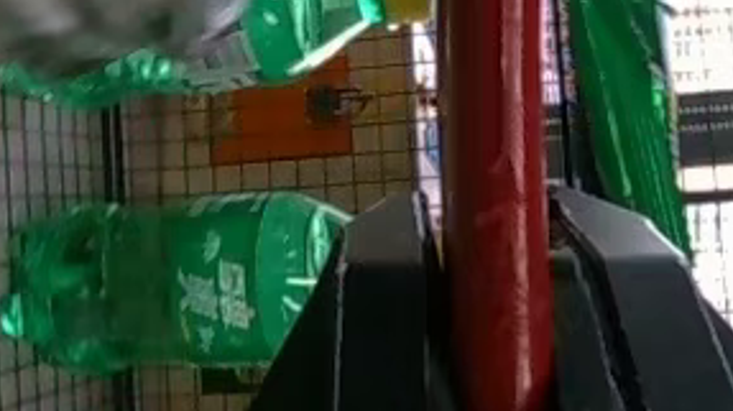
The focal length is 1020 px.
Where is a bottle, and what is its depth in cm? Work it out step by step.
Position in the image: (200, 282)
Edges: (170, 206), (178, 364)
Apparent span = √((178 − 170)² + (364 − 206)²) = 158 px
Real span ≈ 5.5 cm
Distance from the camera = focal length × real span ÷ apparent span = 1020 × 5.5 ÷ 158 = 35.5 cm
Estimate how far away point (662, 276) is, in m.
0.075
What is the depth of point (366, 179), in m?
0.465
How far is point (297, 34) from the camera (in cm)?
34.8
